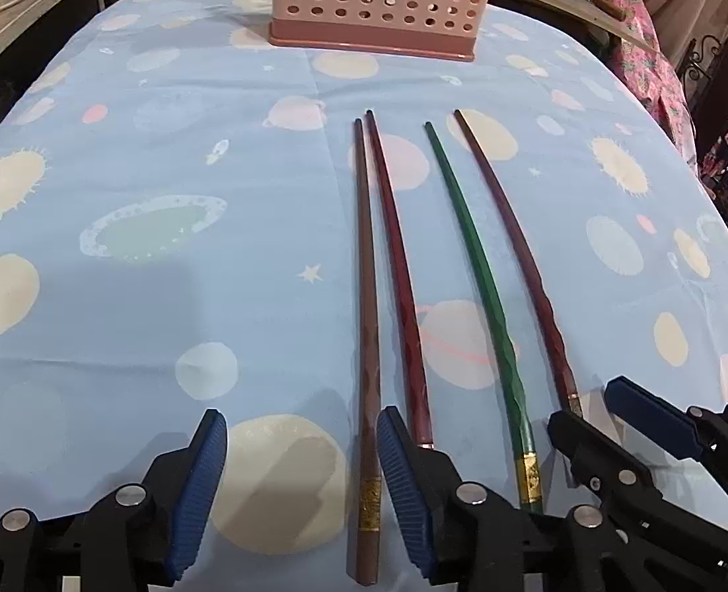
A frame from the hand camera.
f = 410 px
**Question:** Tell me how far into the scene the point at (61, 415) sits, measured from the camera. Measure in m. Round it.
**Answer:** The point at (61, 415) sits about 0.12 meters away.

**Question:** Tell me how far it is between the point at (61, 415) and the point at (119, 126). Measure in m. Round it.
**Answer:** It comes to 0.18 meters.

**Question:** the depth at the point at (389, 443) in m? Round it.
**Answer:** Somewhere near 0.11 meters.

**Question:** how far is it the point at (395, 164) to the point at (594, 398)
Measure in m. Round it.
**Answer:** I get 0.16 meters.

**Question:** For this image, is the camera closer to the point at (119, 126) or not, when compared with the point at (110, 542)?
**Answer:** No.

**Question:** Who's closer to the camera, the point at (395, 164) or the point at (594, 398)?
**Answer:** The point at (594, 398) is in front.

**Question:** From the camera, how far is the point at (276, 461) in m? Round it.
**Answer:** Maybe 0.13 meters.

